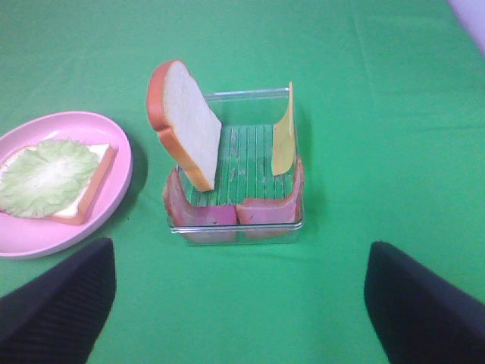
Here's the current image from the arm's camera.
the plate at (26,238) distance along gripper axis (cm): 27.4
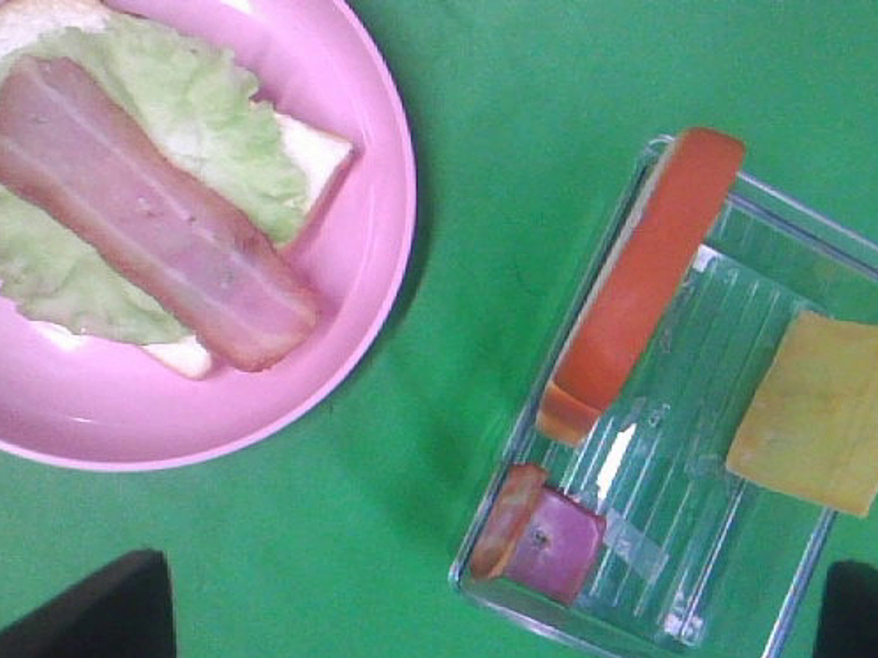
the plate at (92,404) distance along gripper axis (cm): 21.3
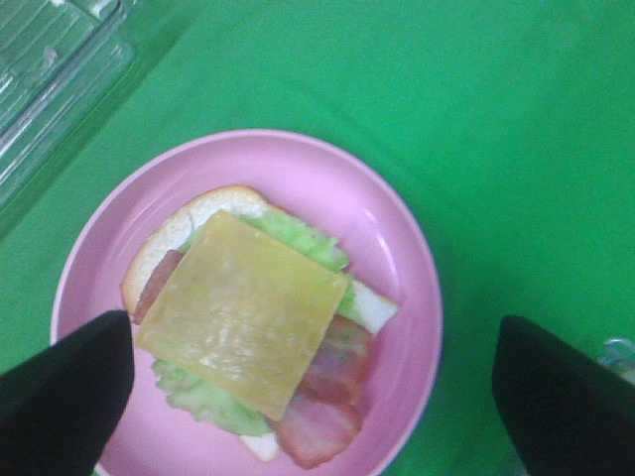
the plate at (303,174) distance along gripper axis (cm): 19.3
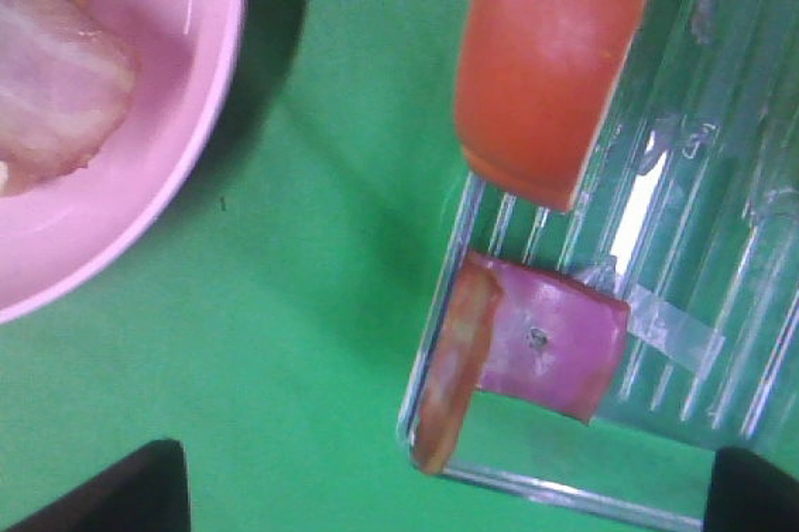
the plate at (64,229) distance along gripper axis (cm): 9.5
